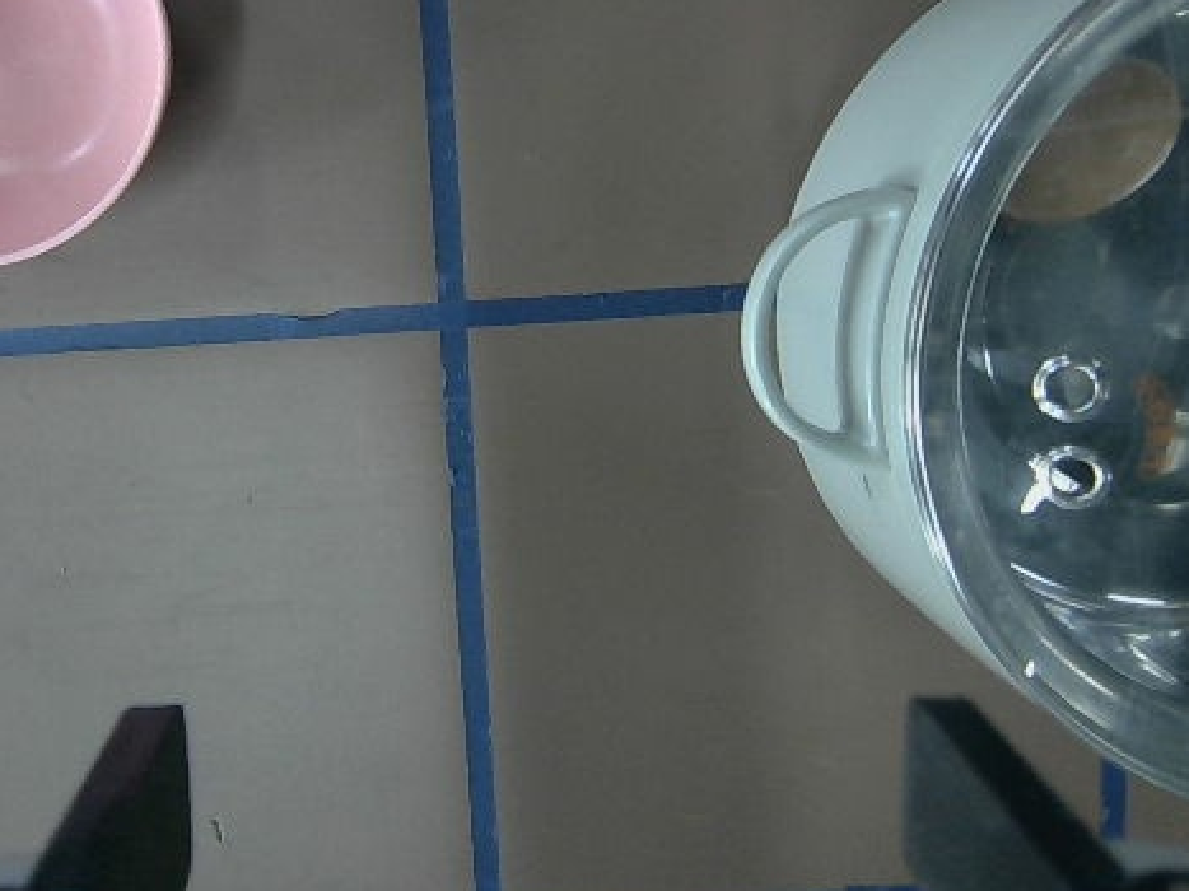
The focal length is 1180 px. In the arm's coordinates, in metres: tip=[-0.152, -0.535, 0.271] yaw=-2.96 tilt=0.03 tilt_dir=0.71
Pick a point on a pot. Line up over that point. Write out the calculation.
Pot: pixel (996, 327)
Spot straight below the gripper: (499, 376)
Gap right in the picture ~ 0.163 m
Gap up in the picture ~ 0.022 m
Picture right, in the arm's axes = (cos(yaw), sin(yaw)) = (cos(-2.96), sin(-2.96)) = (-0.984, -0.181)
Picture up, in the arm's axes = (-sin(yaw), cos(yaw)) = (0.181, -0.984)
Move = gap right * picture right + gap up * picture up = 0.163 * (-0.984, -0.181) + 0.022 * (0.181, -0.984) = (-0.156, -0.051) m
Goal = tip + move = (-0.152, -0.535) + (-0.156, -0.051) = (-0.308, -0.586) m
Length of the move = sqrt((-0.156)**2 + (-0.051)**2) = 0.164 m
Lined up before moving (within 0.02 m)? 0.164 >= 0.02, so no
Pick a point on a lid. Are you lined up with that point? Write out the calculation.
Lid: pixel (1083, 347)
Spot straight below the gripper: (499, 376)
Gap right in the picture ~ 0.190 m
Gap up in the picture ~ 0.016 m
Picture right, in the arm's axes = (cos(yaw), sin(yaw)) = (cos(-2.96), sin(-2.96)) = (-0.984, -0.181)
Picture up, in the arm's axes = (-sin(yaw), cos(yaw)) = (0.181, -0.984)
Move = gap right * picture right + gap up * picture up = 0.190 * (-0.984, -0.181) + 0.016 * (0.181, -0.984) = (-0.184, -0.050) m
Goal = tip + move = (-0.152, -0.535) + (-0.184, -0.050) = (-0.336, -0.585) m
Length of the move = sqrt((-0.184)**2 + (-0.050)**2) = 0.191 m
Lined up (within 0.02 m)? 0.191 >= 0.02, so no
